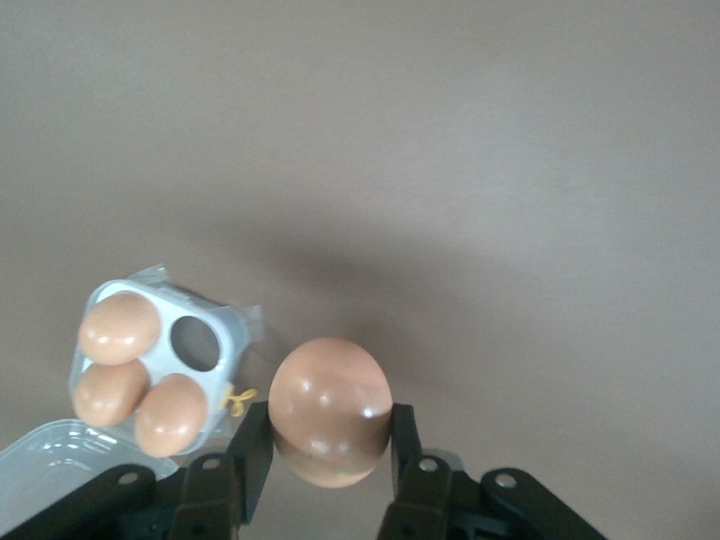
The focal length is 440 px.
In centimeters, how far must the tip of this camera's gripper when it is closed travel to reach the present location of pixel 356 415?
2.2

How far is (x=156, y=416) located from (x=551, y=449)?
256mm

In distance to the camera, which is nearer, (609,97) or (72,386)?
(609,97)

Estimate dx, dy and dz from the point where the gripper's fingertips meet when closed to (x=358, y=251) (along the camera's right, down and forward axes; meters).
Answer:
(0.008, -0.073, 0.128)

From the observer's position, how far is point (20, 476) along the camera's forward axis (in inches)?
13.32

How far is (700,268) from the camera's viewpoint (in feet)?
0.86

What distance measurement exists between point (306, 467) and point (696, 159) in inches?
10.94

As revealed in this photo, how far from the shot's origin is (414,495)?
103mm

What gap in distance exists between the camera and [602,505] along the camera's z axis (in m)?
0.29

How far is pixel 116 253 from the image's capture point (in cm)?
31.6

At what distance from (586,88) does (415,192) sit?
119mm

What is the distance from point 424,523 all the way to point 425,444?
0.23 meters

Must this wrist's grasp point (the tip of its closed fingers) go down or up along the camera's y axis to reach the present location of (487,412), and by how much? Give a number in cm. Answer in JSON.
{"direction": "down", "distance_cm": 3.5}

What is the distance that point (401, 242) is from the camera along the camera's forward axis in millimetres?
287

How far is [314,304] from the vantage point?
300mm

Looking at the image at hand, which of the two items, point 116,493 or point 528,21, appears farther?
point 528,21

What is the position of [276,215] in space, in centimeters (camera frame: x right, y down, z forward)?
(-5.9, -3.8, 29.6)

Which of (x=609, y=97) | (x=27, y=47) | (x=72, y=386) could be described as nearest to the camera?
(x=609, y=97)

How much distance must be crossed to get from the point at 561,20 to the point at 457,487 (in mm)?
269

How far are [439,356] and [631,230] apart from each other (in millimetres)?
143

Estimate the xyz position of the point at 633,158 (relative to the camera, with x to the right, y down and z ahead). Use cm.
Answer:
(16.4, -6.9, 26.1)

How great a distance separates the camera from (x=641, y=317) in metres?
0.27

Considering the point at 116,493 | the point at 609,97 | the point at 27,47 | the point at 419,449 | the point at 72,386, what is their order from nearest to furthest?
1. the point at 116,493
2. the point at 419,449
3. the point at 609,97
4. the point at 72,386
5. the point at 27,47

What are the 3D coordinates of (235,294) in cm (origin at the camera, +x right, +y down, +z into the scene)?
(-9.0, 1.6, 30.7)

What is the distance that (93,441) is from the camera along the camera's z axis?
33.7 centimetres

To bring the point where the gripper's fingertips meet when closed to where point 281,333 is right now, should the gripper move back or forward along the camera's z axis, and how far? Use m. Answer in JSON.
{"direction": "forward", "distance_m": 0.142}

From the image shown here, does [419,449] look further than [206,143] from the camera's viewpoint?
No
